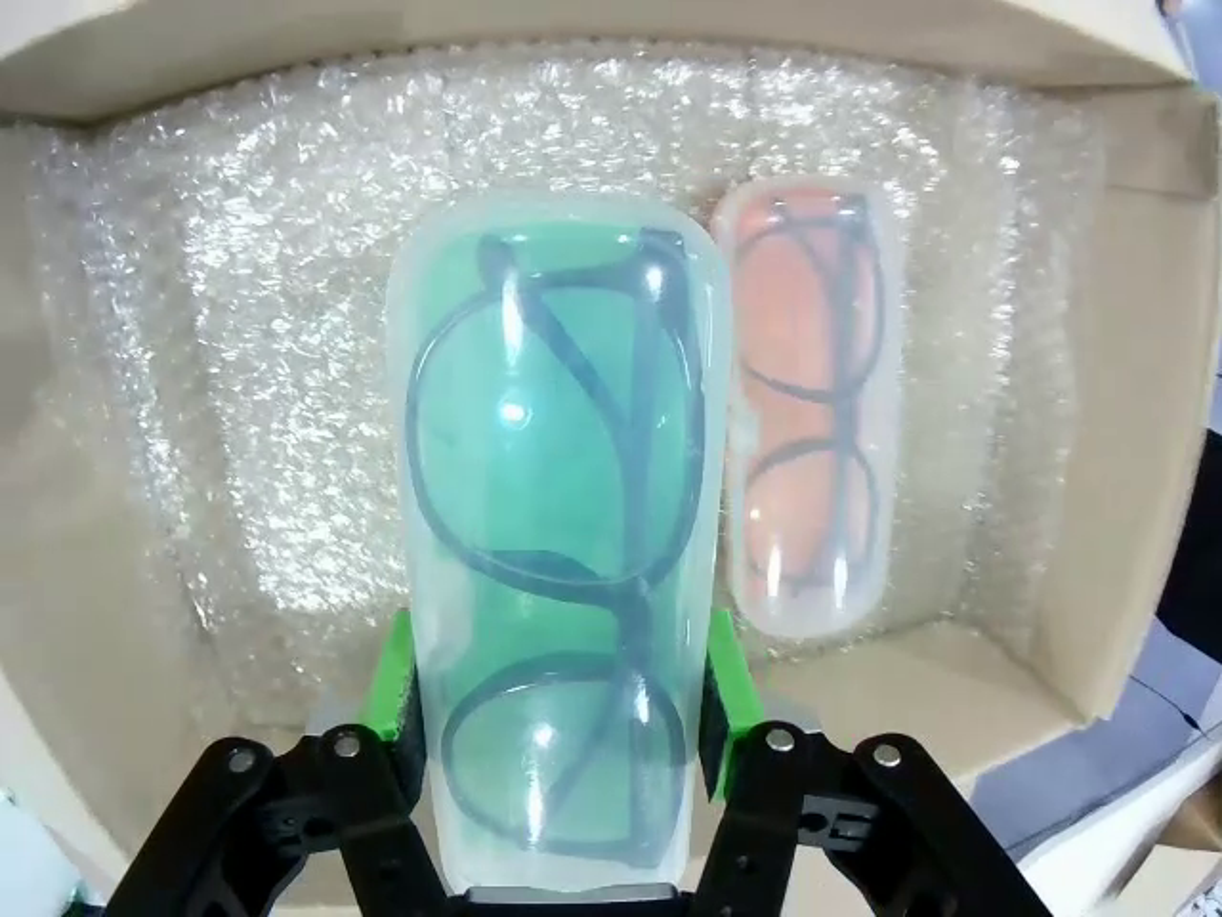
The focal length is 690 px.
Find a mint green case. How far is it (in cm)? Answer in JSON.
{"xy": [558, 516], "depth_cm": 10.9}
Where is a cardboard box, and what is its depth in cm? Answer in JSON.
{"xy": [1137, 384], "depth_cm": 19.9}
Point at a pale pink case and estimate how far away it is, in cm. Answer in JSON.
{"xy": [812, 442], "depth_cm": 22.6}
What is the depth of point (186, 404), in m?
0.20
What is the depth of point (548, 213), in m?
0.10
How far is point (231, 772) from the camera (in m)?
0.09
